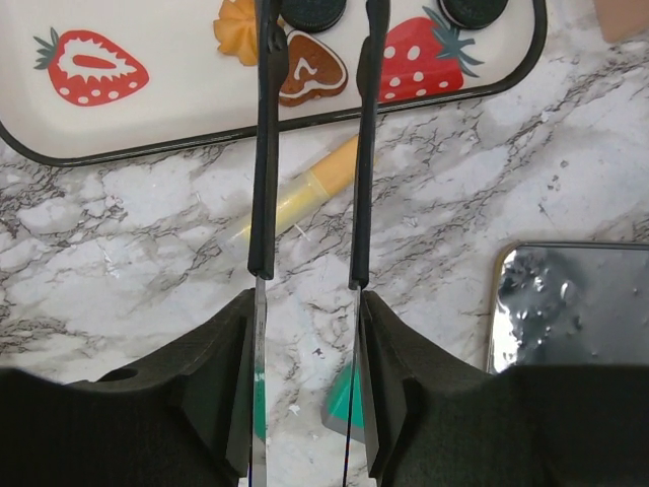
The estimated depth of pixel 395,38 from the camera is 0.262 m.
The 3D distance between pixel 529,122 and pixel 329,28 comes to 0.154 m.
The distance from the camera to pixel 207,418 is 0.074 m.
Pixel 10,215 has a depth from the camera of 0.259 m.
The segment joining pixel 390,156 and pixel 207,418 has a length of 0.232 m.
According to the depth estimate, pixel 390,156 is 0.275 m from the camera.
